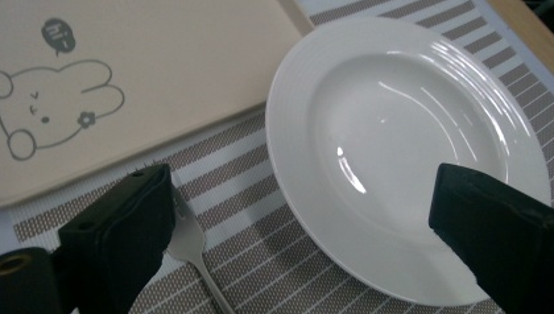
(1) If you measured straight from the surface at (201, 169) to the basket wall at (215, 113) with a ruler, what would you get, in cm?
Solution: I can't spot any basket wall.
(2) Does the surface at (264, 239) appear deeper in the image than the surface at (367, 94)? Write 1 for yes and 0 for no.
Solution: 0
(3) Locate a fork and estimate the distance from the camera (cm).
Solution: (195, 253), 17.2cm
